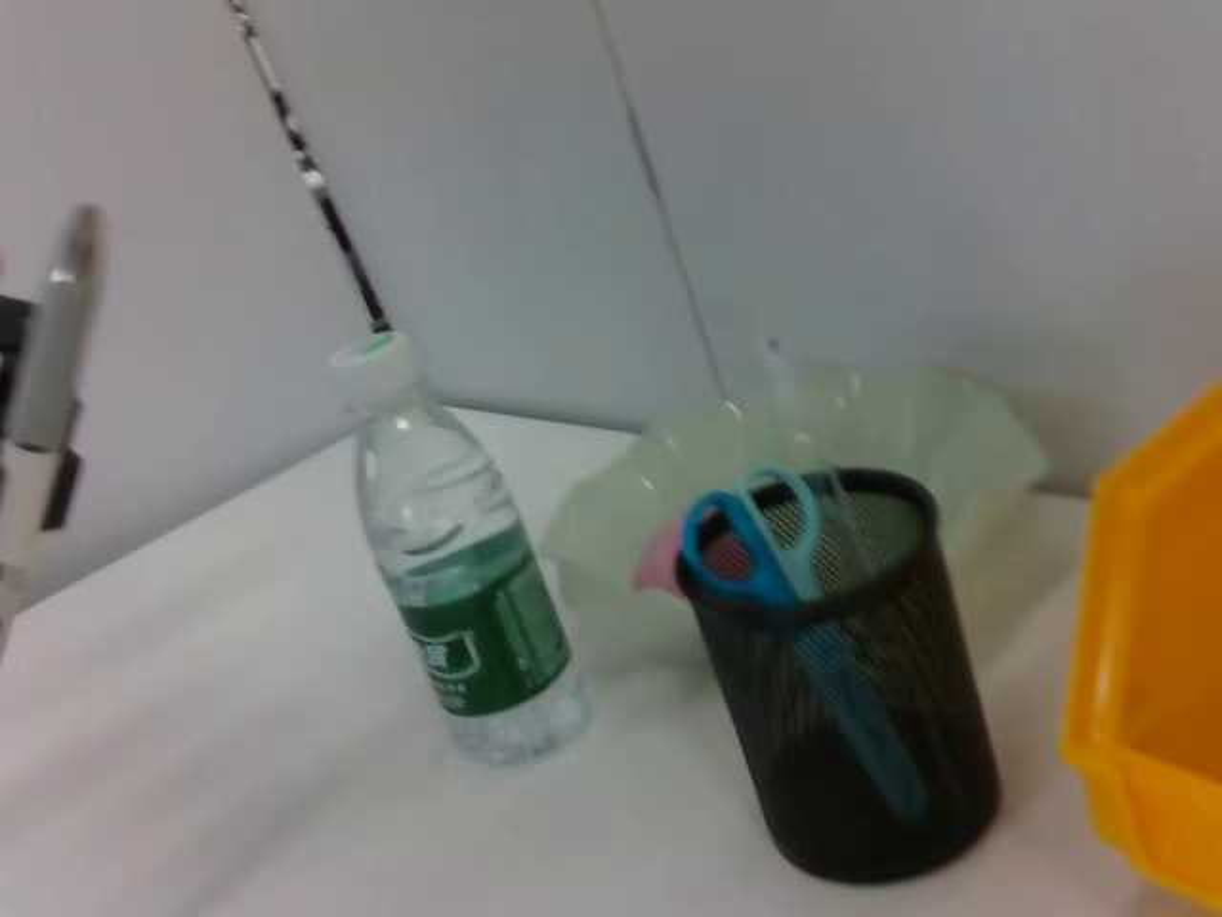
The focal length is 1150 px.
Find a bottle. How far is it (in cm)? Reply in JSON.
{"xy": [440, 514], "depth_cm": 44.0}
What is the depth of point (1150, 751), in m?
0.311
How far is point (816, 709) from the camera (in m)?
0.347
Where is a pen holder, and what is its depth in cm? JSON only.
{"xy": [837, 677], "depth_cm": 34.0}
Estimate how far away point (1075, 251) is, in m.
0.472
